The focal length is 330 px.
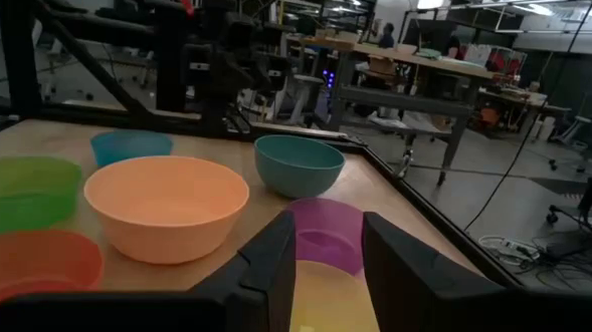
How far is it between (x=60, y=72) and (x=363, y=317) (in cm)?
468.6

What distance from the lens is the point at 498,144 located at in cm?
498.9

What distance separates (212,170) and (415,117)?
3072mm

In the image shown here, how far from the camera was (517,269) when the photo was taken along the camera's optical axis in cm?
182.7

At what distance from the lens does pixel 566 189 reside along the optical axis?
134.30 inches

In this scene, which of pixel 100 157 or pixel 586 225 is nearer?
pixel 100 157

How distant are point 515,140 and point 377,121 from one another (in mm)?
3535

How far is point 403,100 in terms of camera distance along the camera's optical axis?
2.69 metres

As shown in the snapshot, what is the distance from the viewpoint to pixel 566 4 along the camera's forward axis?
4.50 m

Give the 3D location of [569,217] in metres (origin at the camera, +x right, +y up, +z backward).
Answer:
(2.067, -0.388, -2.460)

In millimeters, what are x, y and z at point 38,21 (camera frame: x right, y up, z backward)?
(-493, 277, -617)

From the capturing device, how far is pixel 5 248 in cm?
26.9

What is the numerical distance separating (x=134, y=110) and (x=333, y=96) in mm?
1988

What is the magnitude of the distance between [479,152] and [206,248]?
470.6 centimetres

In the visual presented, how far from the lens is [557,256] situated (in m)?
2.02

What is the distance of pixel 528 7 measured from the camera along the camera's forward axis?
4690mm

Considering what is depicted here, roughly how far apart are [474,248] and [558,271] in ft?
6.58

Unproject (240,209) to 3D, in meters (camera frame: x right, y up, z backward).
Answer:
(-0.058, -0.045, -0.343)

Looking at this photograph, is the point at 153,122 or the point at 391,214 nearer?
the point at 391,214

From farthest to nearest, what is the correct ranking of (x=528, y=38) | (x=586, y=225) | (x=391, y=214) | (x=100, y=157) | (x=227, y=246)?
(x=528, y=38) → (x=586, y=225) → (x=391, y=214) → (x=100, y=157) → (x=227, y=246)

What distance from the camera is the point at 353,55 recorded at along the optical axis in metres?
2.44

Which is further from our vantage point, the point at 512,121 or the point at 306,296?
the point at 512,121

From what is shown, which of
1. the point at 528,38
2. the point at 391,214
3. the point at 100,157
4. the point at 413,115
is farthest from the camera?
the point at 528,38
